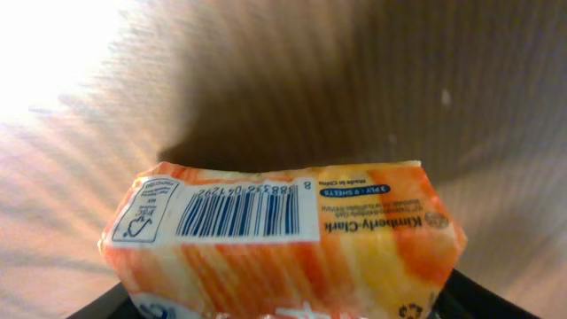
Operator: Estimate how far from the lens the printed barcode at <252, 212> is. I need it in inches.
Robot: 2.3 in
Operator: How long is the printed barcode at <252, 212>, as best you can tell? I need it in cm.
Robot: 2.4 cm
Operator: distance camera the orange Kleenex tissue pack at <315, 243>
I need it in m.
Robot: 0.052 m
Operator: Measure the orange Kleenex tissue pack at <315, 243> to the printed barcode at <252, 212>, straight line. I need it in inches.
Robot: 0.6 in
